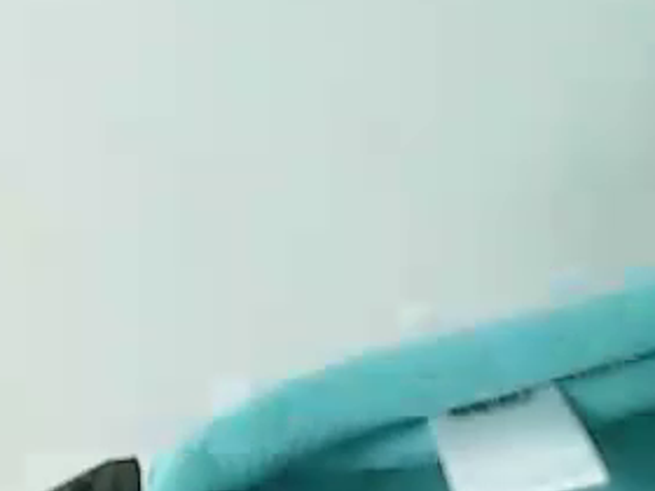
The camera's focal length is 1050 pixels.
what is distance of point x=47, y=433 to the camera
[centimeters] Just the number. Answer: 56.8
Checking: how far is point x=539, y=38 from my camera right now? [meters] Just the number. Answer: 0.511
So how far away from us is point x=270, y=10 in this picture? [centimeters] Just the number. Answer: 48.8
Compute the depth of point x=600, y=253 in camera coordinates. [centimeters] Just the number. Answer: 56.6
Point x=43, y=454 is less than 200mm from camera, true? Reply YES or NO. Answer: NO
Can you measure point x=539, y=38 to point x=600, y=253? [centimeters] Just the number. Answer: 12.2
